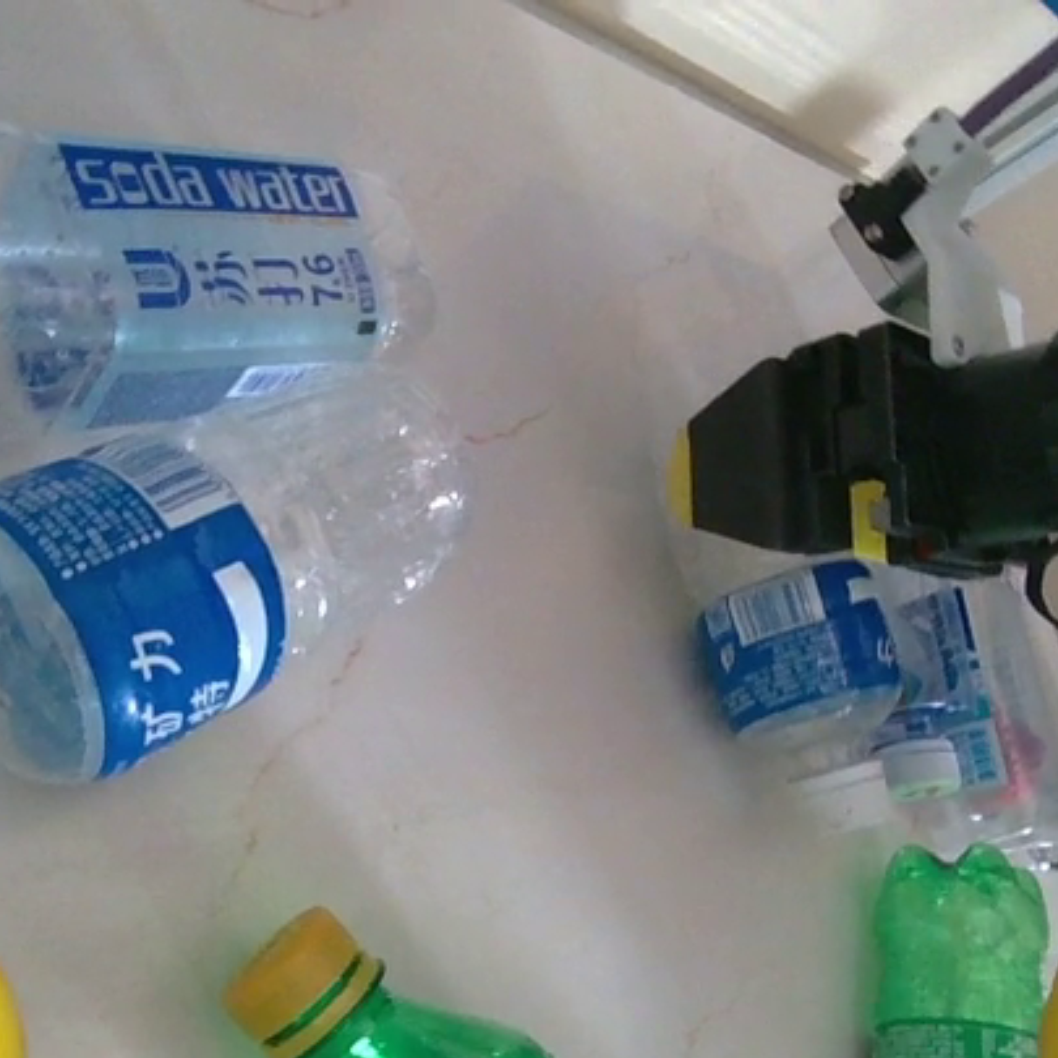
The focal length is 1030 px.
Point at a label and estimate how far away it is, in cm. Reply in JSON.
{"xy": [158, 568], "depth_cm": 19.3}
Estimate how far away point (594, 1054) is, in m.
0.301
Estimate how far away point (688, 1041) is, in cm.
32.6
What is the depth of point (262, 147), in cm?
33.6
